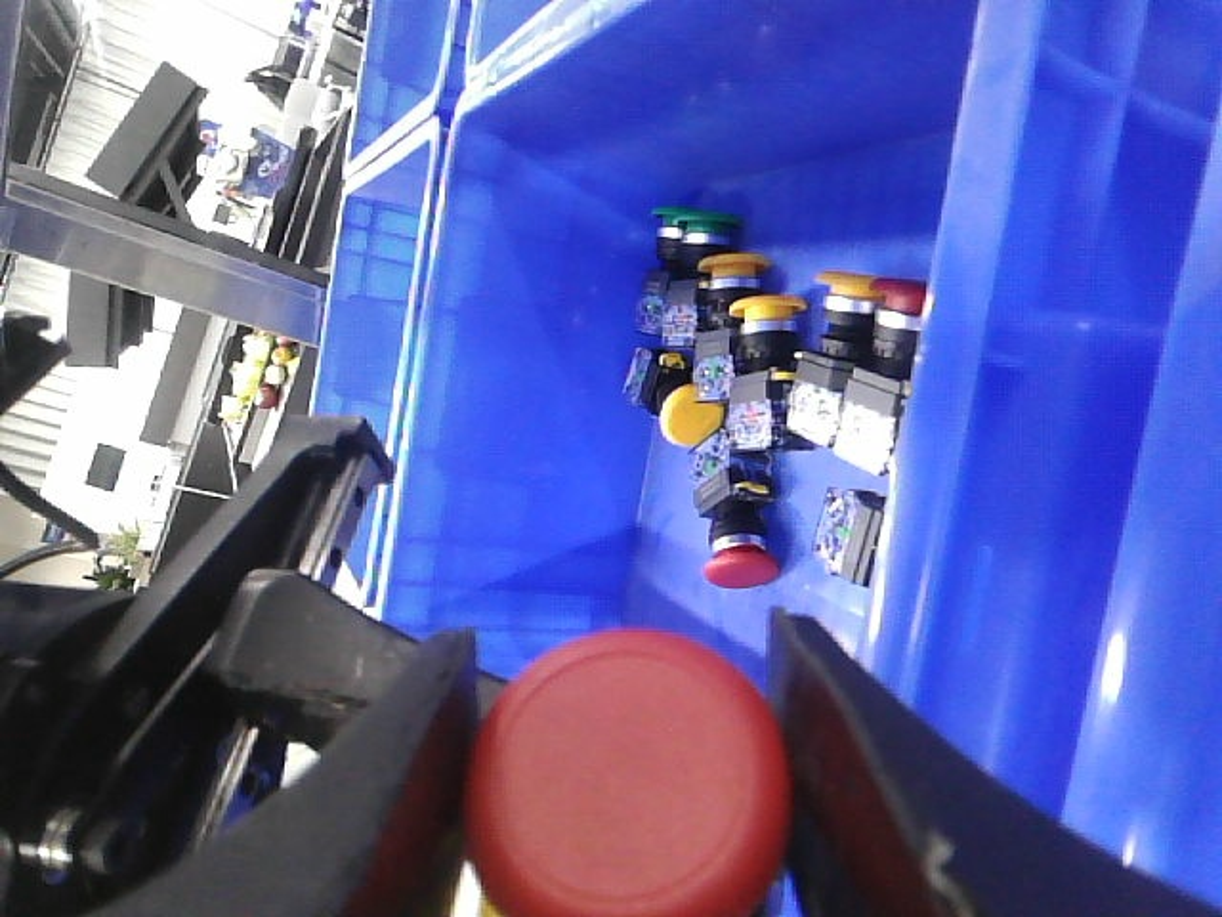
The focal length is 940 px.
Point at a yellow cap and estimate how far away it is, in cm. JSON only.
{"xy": [690, 421], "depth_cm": 52.0}
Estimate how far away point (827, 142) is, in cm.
42.5
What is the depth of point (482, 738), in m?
0.100
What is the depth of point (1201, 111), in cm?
18.1
